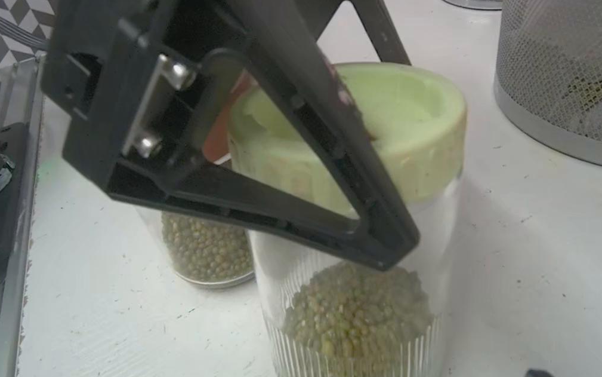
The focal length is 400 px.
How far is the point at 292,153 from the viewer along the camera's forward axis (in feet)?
0.353

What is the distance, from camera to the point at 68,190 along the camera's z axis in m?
0.321

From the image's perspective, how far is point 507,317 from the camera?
0.212 metres

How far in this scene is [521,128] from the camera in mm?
309

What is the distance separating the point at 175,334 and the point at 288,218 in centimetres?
14.9

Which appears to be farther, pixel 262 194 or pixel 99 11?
pixel 262 194

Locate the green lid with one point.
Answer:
[402, 113]

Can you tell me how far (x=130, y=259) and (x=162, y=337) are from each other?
6.5cm

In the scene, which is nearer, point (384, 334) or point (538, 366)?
point (384, 334)

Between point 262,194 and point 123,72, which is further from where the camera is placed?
point 262,194

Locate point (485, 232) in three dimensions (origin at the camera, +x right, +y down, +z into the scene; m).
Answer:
(0.111, 0.024, 0.250)

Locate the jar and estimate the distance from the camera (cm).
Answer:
(358,355), 15.0 cm

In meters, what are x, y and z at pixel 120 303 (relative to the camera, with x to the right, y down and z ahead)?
(-0.109, 0.065, 0.241)

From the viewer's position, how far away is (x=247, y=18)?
0.257ft

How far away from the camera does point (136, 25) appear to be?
0.083m

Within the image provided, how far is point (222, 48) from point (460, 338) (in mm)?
182

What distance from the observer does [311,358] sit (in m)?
0.156

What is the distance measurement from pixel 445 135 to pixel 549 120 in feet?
0.692

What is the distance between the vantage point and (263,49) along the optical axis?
83mm
